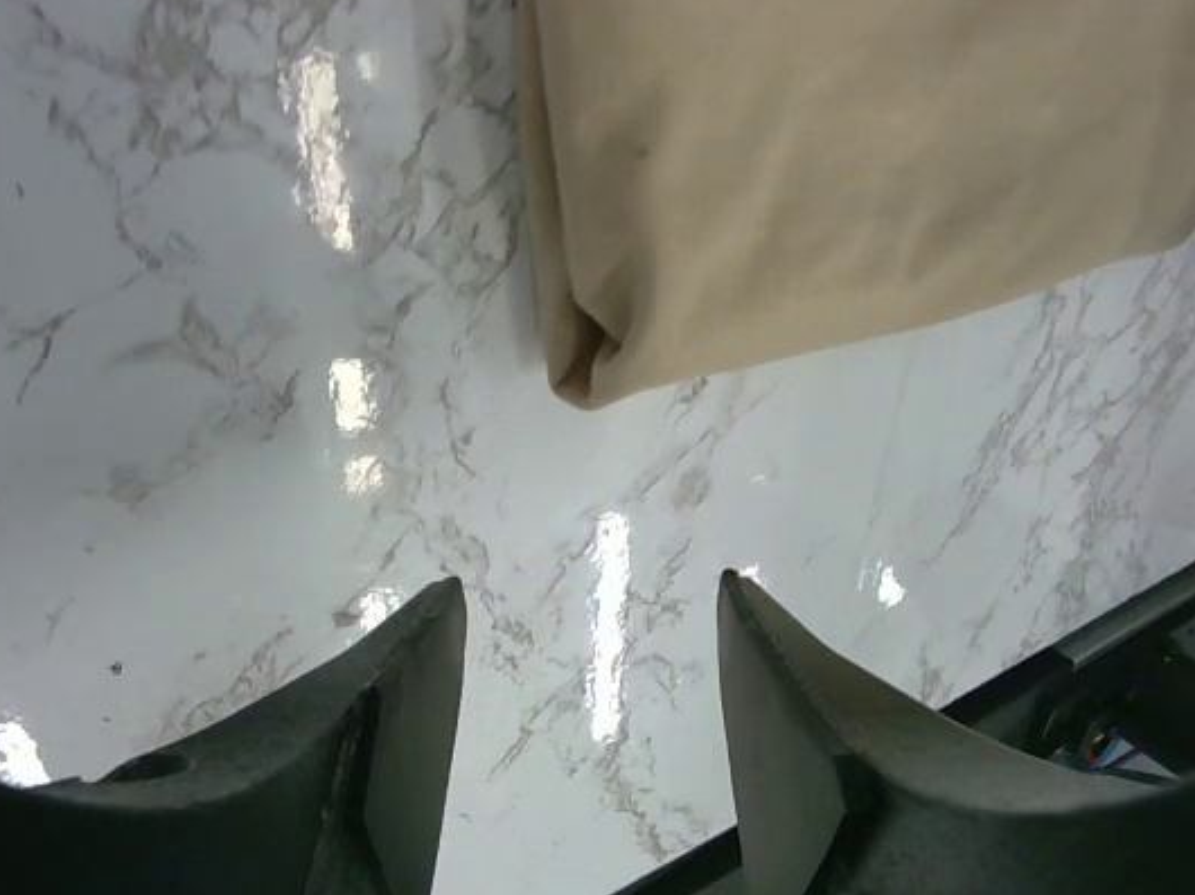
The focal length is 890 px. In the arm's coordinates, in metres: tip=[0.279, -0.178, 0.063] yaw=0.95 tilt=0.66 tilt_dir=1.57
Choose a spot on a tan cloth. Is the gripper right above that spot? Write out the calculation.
Tan cloth: at (797, 147)
Going straight down, the gripper lands at: (452, 471)
Error right in the image ≈ 0.071 m
Error up in the image ≈ 0.063 m
Image right, in the arm's axes = (cos(yaw), sin(yaw)) = (cos(0.95), sin(0.95)) = (0.582, 0.813)
Image up, in the arm's axes = (-sin(yaw), cos(yaw)) = (-0.813, 0.582)
Move = error right · image right + error up · image up = 0.071 · (0.582, 0.813) + 0.063 · (-0.813, 0.582) = (-0.010, 0.094) m
Target = tip + move = (0.279, -0.178) + (-0.010, 0.094) = (0.269, -0.084) m
Distance to move = √((-0.010)² + 0.094²) = 0.095 m
Lined up (within 0.02 m)? 0.095 ≥ 0.02, so no
